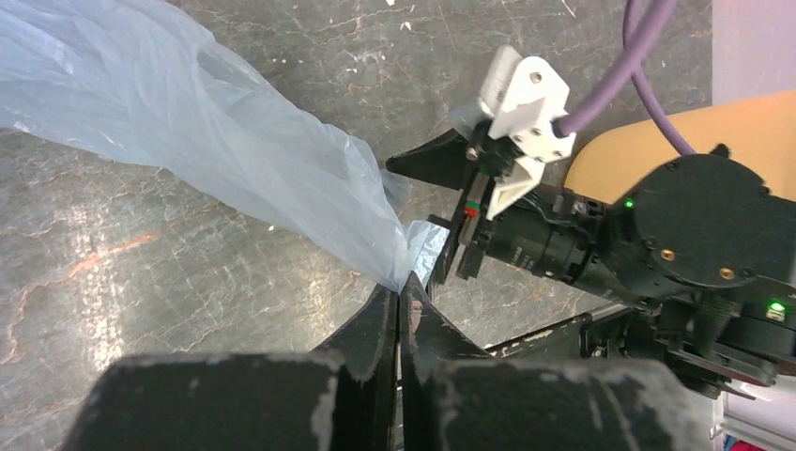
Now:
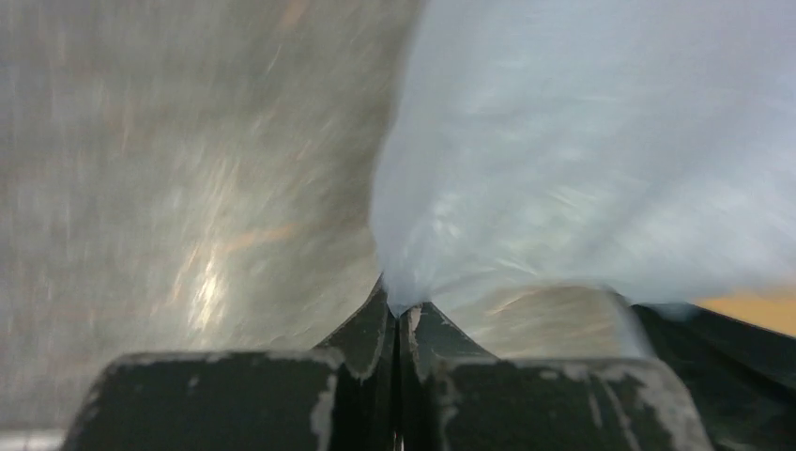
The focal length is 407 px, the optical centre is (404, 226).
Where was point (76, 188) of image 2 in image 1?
out of view
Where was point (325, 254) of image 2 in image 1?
[201, 253]
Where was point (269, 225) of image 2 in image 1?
[122, 236]
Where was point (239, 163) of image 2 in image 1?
[58, 172]
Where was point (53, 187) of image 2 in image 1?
out of view
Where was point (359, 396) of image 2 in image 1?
on the gripper
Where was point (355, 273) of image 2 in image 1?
[243, 265]
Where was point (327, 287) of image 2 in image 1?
[214, 289]
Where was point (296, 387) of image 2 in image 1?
on the gripper
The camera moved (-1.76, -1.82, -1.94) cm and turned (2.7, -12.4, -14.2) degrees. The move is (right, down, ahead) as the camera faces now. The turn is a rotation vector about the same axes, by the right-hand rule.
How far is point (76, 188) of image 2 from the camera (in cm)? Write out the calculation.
Match in image 1: out of view, so can't triangulate
Depth ≈ 28.6 cm
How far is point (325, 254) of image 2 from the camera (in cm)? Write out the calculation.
Match in image 1: (201, 253)
Lens distortion: small
Without the rotation = (201, 253) rotated by (-2.7, 12.4, 14.2) degrees = (298, 233)
Disparity in x = 298 - 325 = -27 px
Pixels from centre = 298 - 404 = -106 px
Depth = (focal length · move right - pixels from centre · move ahead) / disparity = (407 · (-1.76) - (-106) · (-1.94)) / (-27) = (-716.32 - 205.64) / (-27) = -921.96 / (-27) = 34.1 cm
